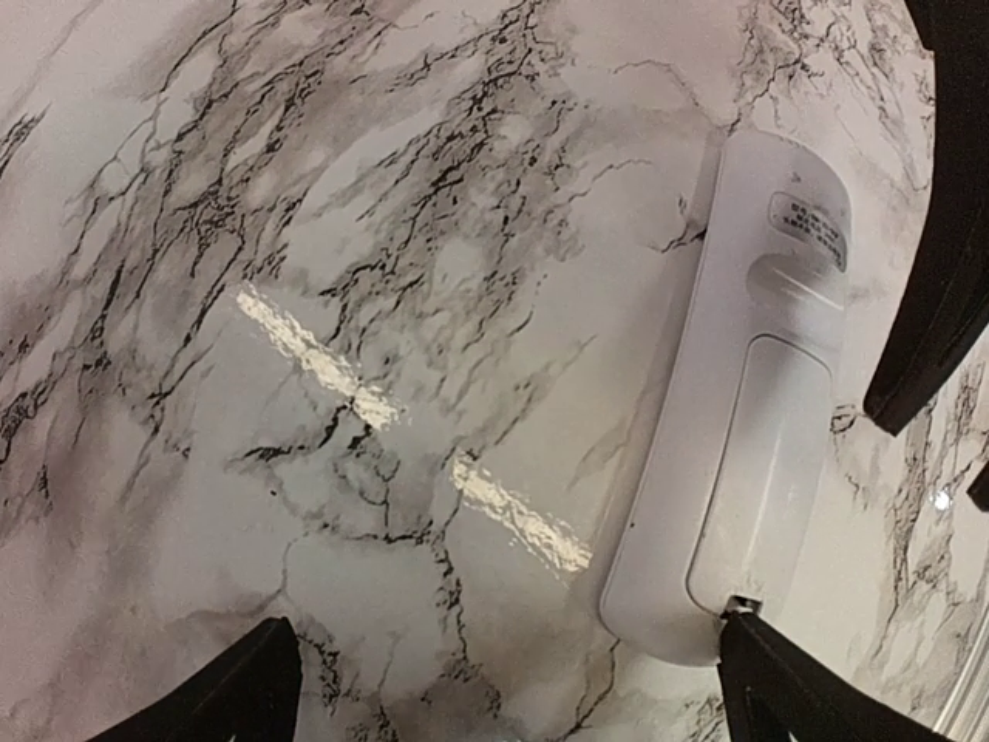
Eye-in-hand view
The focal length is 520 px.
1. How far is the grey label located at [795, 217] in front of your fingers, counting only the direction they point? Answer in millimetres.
About 56 millimetres
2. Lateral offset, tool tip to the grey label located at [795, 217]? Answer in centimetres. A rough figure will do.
7 centimetres to the right
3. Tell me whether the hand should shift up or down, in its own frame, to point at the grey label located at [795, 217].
Up
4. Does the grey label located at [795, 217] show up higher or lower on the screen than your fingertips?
Higher
